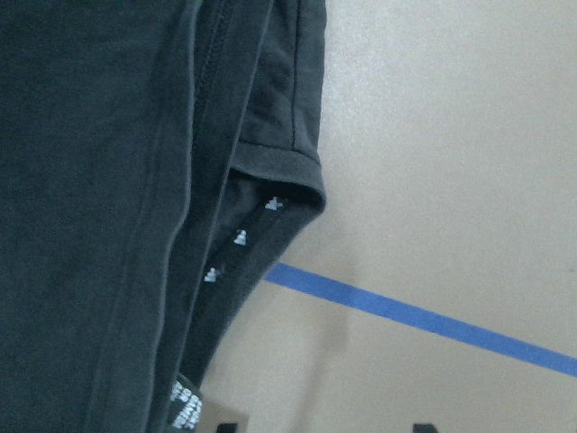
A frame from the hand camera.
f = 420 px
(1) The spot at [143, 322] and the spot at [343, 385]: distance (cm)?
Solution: around 9.6 centimeters
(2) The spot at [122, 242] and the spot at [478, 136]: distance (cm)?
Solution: around 18.8 centimeters
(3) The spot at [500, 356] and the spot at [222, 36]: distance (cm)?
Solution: around 21.3 centimeters
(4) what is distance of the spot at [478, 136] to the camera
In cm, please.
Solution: around 22.7 centimeters
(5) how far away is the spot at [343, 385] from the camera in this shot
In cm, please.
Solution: around 19.5 centimeters
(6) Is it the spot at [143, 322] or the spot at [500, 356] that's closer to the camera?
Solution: the spot at [143, 322]
